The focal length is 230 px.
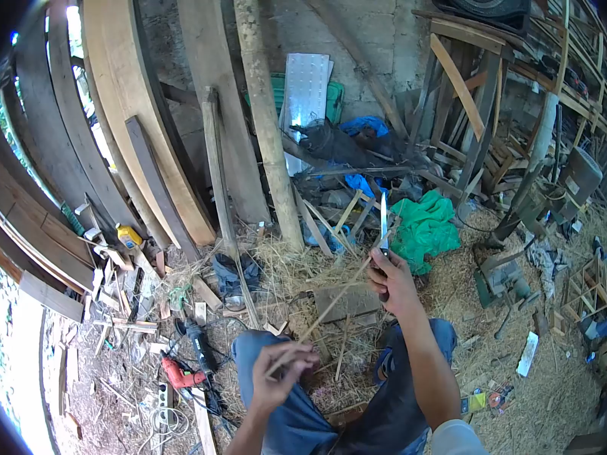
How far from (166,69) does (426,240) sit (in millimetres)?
1555

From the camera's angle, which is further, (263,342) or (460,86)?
(460,86)

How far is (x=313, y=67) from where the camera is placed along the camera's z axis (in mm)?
1001

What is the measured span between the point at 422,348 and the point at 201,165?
1.439 meters

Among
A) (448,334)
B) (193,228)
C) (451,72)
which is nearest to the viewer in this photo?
(448,334)

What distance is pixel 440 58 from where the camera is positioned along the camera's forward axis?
2.115 feet

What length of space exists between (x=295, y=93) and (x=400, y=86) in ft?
2.111

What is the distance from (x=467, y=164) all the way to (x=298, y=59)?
97.1 cm

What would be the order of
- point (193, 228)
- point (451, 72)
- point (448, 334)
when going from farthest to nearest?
1. point (193, 228)
2. point (451, 72)
3. point (448, 334)

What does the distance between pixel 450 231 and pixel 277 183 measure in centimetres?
74.8

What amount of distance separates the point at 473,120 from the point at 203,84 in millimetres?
1084

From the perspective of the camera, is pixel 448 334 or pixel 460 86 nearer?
pixel 448 334

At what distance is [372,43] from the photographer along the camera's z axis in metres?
0.932

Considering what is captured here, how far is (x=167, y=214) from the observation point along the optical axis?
33.98 inches

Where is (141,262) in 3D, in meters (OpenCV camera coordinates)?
(-0.918, 0.187, 1.082)

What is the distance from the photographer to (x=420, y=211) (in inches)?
33.65

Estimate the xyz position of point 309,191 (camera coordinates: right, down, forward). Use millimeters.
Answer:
(32, -186, 1207)

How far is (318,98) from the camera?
107.1 cm

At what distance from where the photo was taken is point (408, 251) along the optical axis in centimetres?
88.4

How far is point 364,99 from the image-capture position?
1.209 metres

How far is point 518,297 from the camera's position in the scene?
584mm

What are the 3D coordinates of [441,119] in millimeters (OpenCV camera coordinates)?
(813, -657, 1110)

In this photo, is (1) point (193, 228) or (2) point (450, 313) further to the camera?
(1) point (193, 228)
